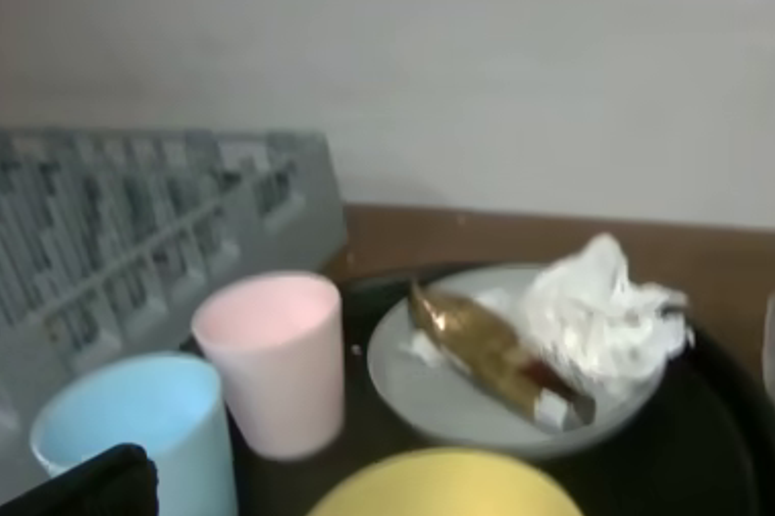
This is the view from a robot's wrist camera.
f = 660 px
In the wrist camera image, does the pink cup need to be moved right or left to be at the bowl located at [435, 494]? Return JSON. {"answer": "right"}
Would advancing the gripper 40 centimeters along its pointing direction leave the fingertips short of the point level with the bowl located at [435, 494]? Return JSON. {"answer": false}
